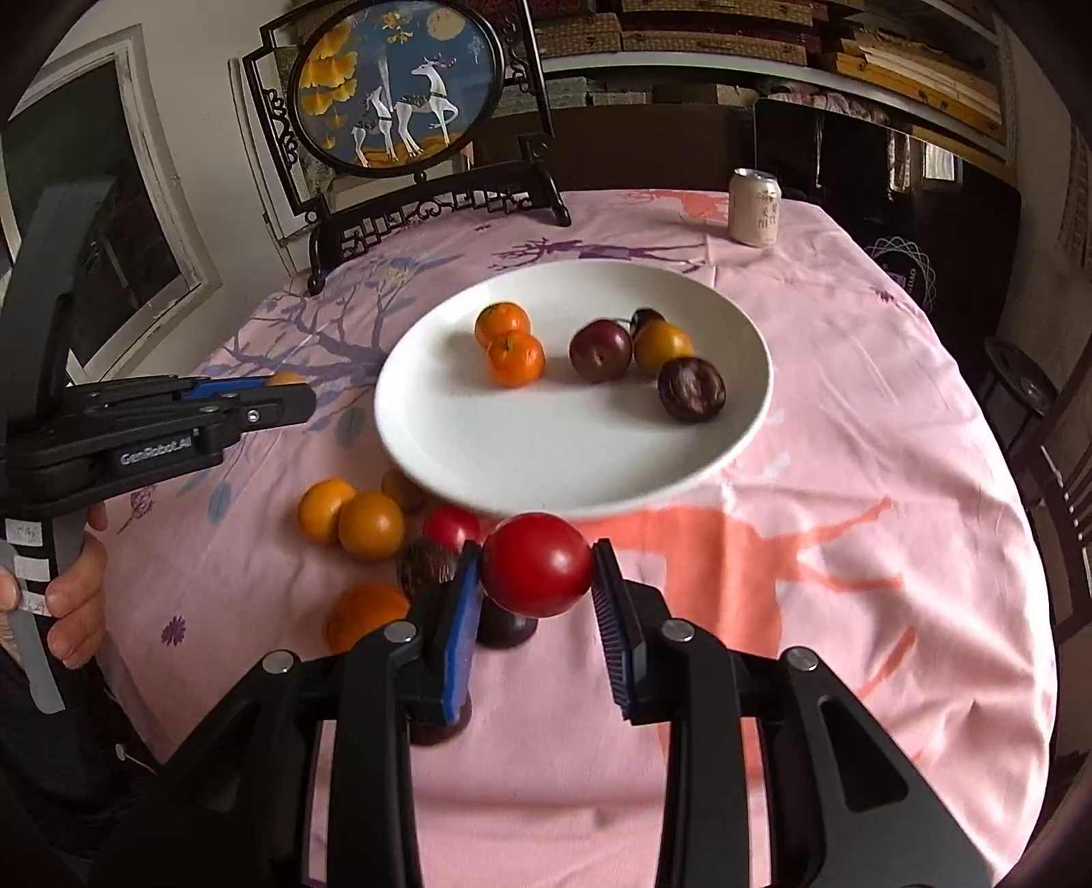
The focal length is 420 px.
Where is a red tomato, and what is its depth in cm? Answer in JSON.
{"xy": [538, 564], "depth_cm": 10.3}
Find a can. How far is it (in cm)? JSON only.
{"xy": [756, 207], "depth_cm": 37.6}
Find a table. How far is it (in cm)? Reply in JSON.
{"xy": [854, 424], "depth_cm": 21.2}
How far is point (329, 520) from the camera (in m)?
0.204
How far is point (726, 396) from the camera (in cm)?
23.2
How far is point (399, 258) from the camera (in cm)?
51.2
